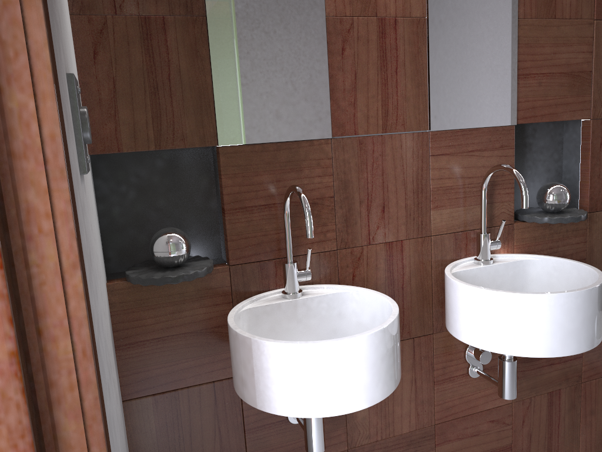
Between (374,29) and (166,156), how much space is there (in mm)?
670

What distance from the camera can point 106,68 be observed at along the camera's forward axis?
123 cm

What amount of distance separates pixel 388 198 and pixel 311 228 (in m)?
0.40

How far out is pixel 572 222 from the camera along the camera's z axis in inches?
70.5

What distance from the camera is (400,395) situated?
1652mm

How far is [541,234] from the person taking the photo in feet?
5.75

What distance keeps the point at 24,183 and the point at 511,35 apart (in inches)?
58.0

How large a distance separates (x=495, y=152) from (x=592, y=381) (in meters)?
0.98

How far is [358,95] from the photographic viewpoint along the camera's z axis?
1.45 meters

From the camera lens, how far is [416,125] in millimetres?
1528

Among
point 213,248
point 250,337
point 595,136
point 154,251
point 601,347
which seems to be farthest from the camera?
point 601,347

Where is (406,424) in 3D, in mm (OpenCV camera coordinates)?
(339, 636, 1677)

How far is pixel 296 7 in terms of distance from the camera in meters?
1.35

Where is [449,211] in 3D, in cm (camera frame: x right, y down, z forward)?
(46, -4, 161)

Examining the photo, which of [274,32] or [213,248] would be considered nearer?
[274,32]

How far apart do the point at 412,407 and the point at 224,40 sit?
1.24 m

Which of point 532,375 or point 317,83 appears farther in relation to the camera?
point 532,375

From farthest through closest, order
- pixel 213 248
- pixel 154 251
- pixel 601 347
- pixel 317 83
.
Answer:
pixel 601 347 > pixel 213 248 > pixel 317 83 > pixel 154 251

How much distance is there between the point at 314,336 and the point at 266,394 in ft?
1.07

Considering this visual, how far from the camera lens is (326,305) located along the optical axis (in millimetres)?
1425

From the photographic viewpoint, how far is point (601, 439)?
200 centimetres

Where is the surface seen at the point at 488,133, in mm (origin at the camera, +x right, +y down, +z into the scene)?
(583, -287, 1618)

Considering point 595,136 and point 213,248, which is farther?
point 595,136
